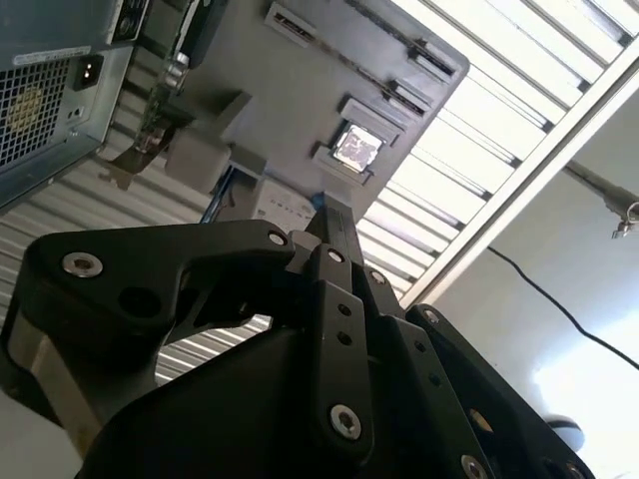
(1) Is it more than 100 centimeters from the camera to the point at (628, 126)? Answer yes or no.
Solution: No
(2) Estimate, in the real 3D scene, the distance from the point at (19, 89) to the point at (15, 268).
Solution: 28.8 centimeters
(3) Estimate how far from the lens the point at (15, 268) is.
Solution: 43.5 centimeters
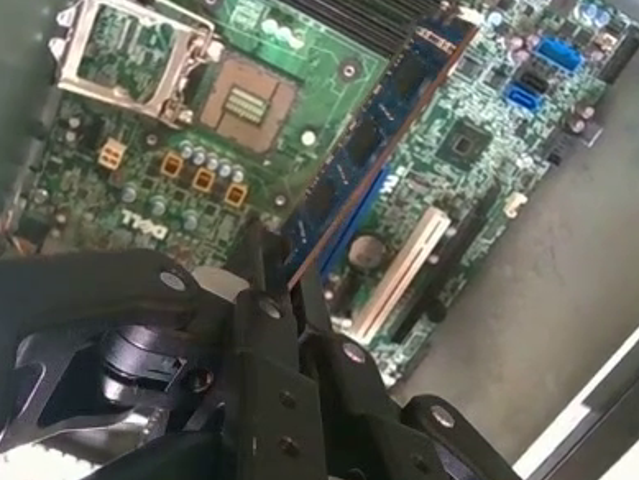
(4) Is it more than 60 centimeters from the camera to the point at (447, 392)? Answer yes or no.
Solution: No
(5) Estimate, in the real 3D scene, the distance from the point at (496, 268) to the point at (577, 421).
Solution: 14.0 centimeters
(6) Estimate how far from the lens the point at (611, 331) is.
Solution: 27.2 centimeters
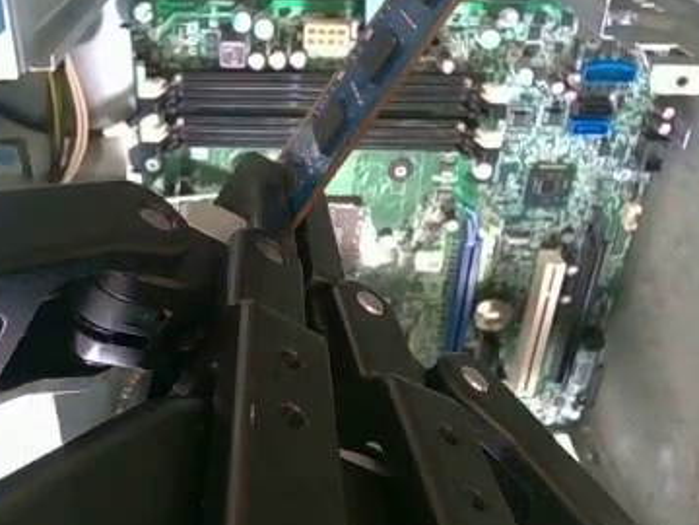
(7) Is it more than 19 centimeters from the camera to the point at (692, 273)? Answer yes or no.
Solution: Yes
(8) Estimate, in the real 3D scene, the distance from the point at (597, 463) to the point at (443, 191).
Solution: 18.6 centimeters
(9) Estimate how far from the lens the point at (443, 191) is.
Solution: 37.9 centimeters
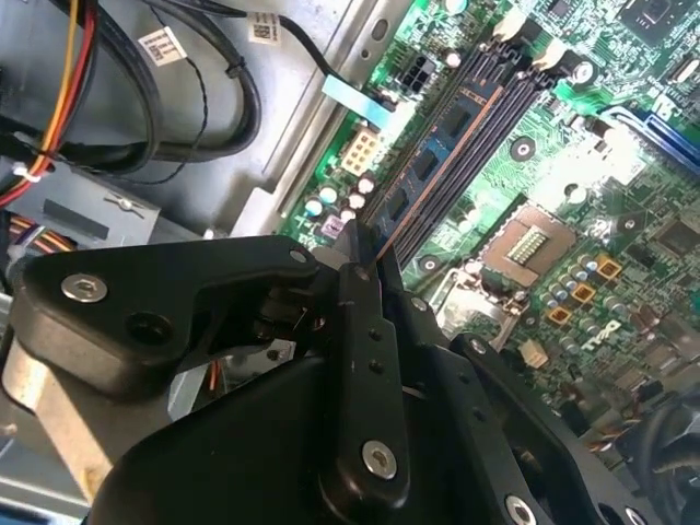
(10) Is it more than 10 centimeters from the camera to the point at (524, 249)? Answer yes or no.
Solution: Yes
(11) Estimate, in the real 3D scene, the distance from the point at (524, 249) to the point at (398, 67).
Solution: 11.6 centimeters
(12) Estimate how far from the lens the point at (571, 199) is.
Solution: 21.8 centimeters
